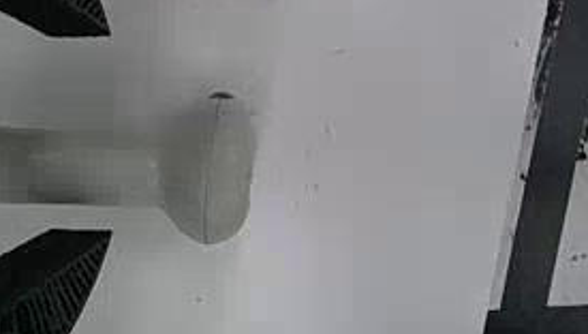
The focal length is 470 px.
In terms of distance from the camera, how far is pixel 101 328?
0.247m

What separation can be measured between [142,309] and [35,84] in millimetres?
132

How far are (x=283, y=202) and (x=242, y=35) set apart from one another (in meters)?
0.106

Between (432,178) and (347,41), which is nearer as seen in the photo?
(347,41)

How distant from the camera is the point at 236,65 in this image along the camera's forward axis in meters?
0.262

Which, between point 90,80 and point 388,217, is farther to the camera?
point 388,217

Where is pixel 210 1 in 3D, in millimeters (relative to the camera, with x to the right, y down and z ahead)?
(-46, -91, 247)

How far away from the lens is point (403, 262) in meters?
0.365

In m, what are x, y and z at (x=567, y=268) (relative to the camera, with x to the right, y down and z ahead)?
(1.157, 0.427, 2.071)

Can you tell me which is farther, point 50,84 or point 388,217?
point 388,217

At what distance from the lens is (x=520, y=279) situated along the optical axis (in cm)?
188.6

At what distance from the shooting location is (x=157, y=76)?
239mm

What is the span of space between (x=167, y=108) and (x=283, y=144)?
7.7 centimetres

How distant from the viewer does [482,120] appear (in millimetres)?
390

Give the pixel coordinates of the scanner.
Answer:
(206, 183)

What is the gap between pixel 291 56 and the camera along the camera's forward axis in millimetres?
281

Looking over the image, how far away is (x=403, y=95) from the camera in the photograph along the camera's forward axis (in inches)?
13.23

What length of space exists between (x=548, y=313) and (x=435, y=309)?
1.956 metres
